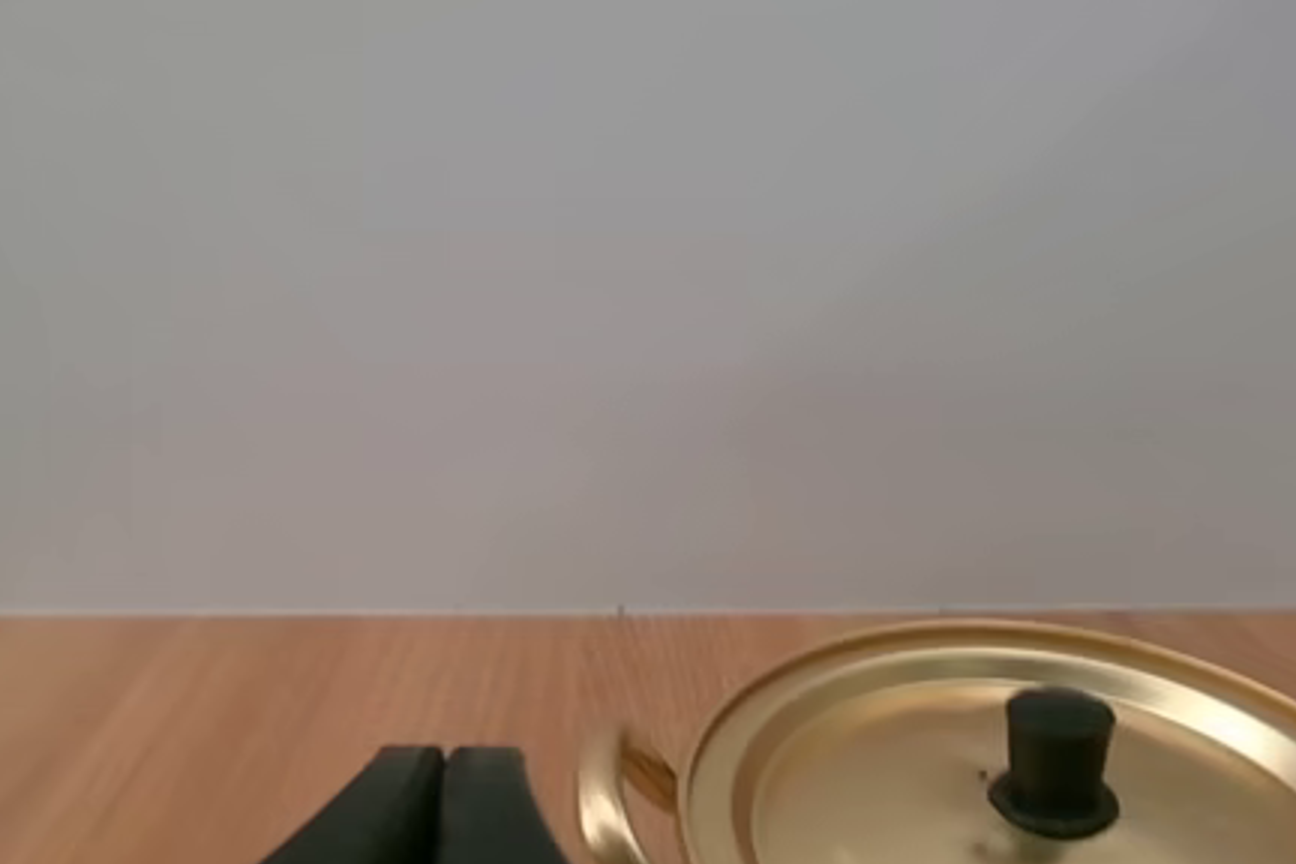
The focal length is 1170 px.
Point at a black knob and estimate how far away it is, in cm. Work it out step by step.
Location: (1051, 790)
Endpoints: (1054, 688), (1054, 838)
Apparent span = 838 - 688 = 150 px
True span ≈ 3.3 cm
Distance = focal length * true span / apparent span = 1170 * 3.3 / 150 = 25.7 cm
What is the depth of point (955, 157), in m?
0.431
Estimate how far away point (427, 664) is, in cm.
47.9
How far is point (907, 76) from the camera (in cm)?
42.0
